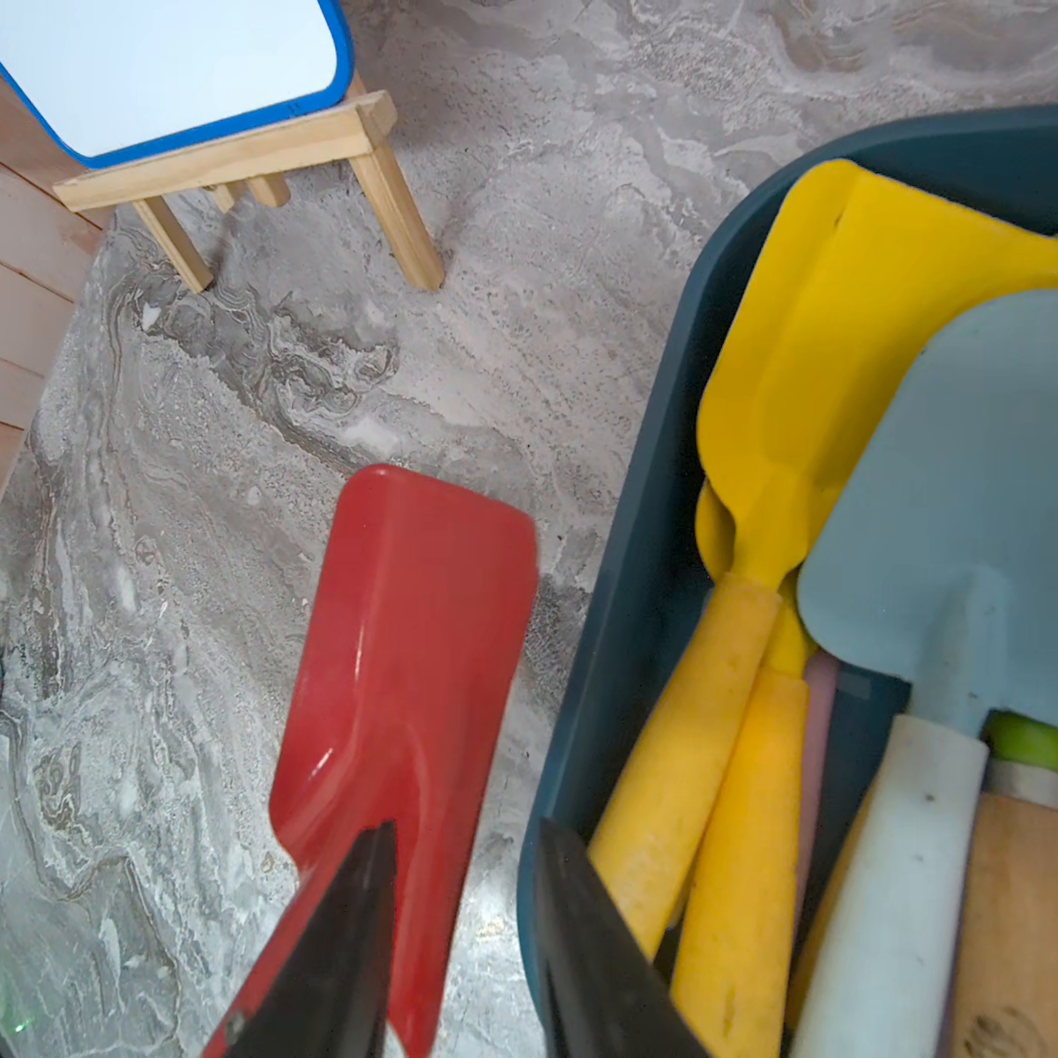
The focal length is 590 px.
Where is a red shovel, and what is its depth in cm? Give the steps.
Location: (359, 743)
Edges: (279, 757), (481, 806)
Apparent span = √((481 − 279)² + (806 − 757)²) = 208 px
Physical span ≈ 4.3 cm
Distance = focal length × physical span / apparent span = 590 × 4.3 / 208 = 12.2 cm
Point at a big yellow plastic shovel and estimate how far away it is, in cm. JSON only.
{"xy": [876, 262], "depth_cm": 15.3}
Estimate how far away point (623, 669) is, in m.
0.176
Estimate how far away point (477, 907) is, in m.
0.229
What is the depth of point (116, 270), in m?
0.442
